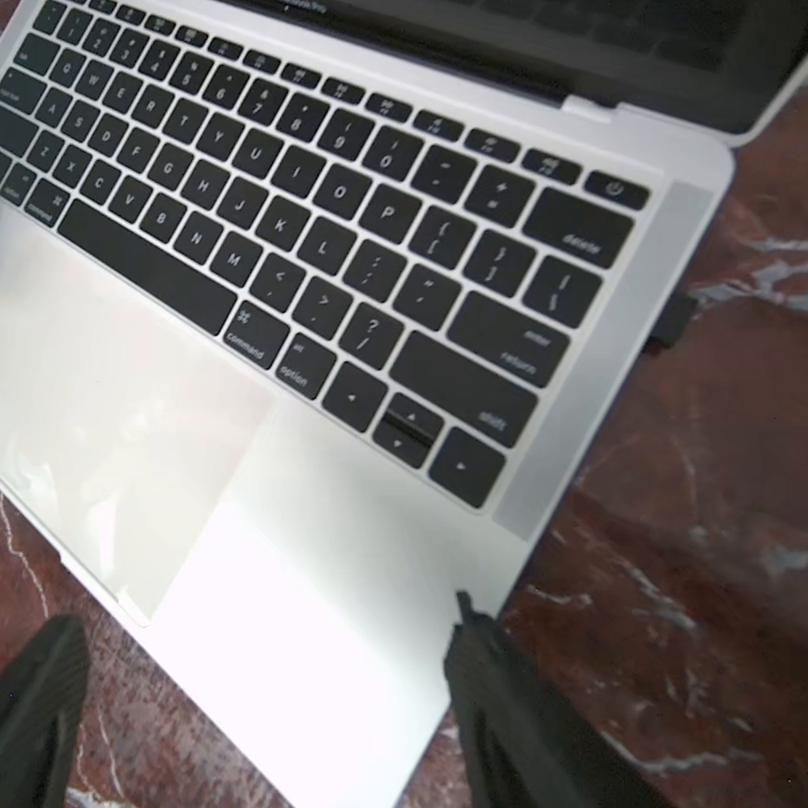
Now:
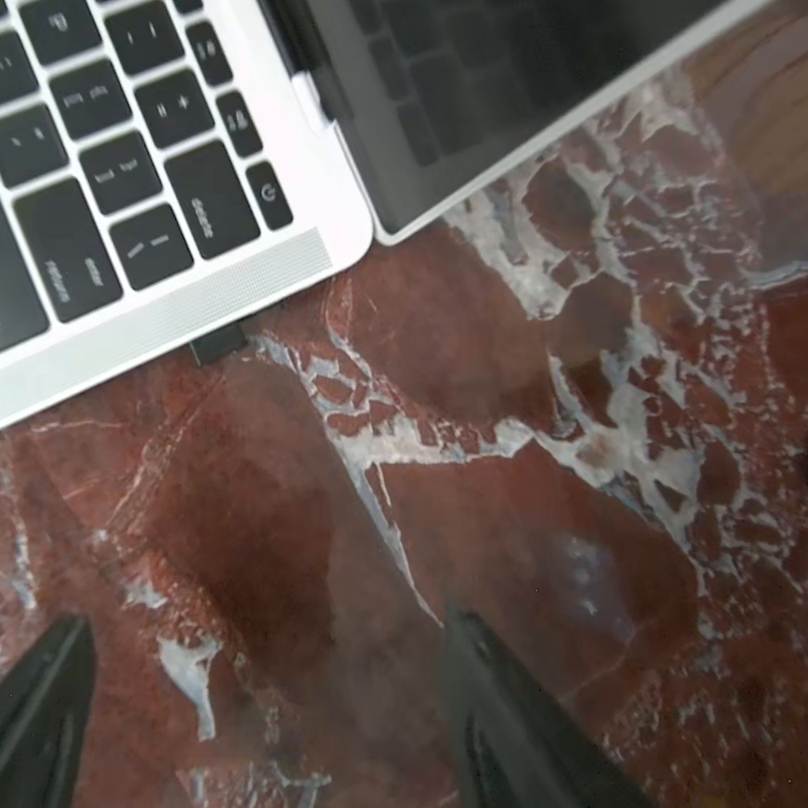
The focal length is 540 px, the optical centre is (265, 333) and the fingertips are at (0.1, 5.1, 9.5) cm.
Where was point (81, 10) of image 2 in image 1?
[394, 194]
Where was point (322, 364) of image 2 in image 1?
[767, 272]
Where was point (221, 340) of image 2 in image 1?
[673, 314]
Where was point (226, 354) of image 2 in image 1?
[684, 323]
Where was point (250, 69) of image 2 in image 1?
[526, 129]
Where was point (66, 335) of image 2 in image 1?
[553, 395]
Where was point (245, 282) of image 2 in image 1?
[653, 260]
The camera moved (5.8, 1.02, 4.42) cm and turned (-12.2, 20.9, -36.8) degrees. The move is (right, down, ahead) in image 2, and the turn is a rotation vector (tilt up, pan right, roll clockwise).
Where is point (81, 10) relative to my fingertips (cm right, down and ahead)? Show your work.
Match in image 1: (394, 194)
Lens distortion: small
With the camera's turn undone = (394, 194) rotated by (12.2, -20.9, 36.8) degrees = (304, 128)
Disparity in x = 304 - 81 = 223 px
Pixels from centre = 304 - 265 = 39 px
Depth = (focal length * move right - pixels from centre * move ahead) / disparity = (540 * 5.8 - 39 * 4.42) / 223 = (3132 - 172.38) / 223 = 2959.62 / 223 = 13.3 cm
Right of the camera ~ -4.6 cm
Down from the camera ~ -7.4 cm
From the fingertips = (right, down, depth) - fingertips = (-4.6, -7.4, 13.3) - (0.1, 5.1, 9.5) = (-4.7, -12.5, 3.8) cm
Between the fingers? no
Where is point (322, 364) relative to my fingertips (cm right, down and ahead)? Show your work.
Match in image 1: (767, 272)
Lens distortion: small
With the camera's turn undone = (767, 272) rotated by (12.2, -20.9, 36.8) degrees = (474, 381)
Disparity in x = 474 - 322 = 152 px
Pixels from centre = 474 - 265 = 209 px
Depth = (focal length * move right - pixels from centre * move ahead) / disparity = (540 * 5.8 - 209 * 4.42) / 152 = (3132 - 923.78) / 152 = 2208.22 / 152 = 14.5 cm
Right of the camera = (x - centre x) * depth / focal length = (322 - 265) * 14.5 / 540 = 1.5 cm
Down from the camera = (y - centre y) * depth / focal length = (364 - 333) * 14.5 / 540 = 0.8 cm
From the fingertips = (right, down, depth) - fingertips = (1.5, 0.8, 14.5) - (0.1, 5.1, 9.5) = (1.4, -4.3, 5.0) cm
Between the fingers? no
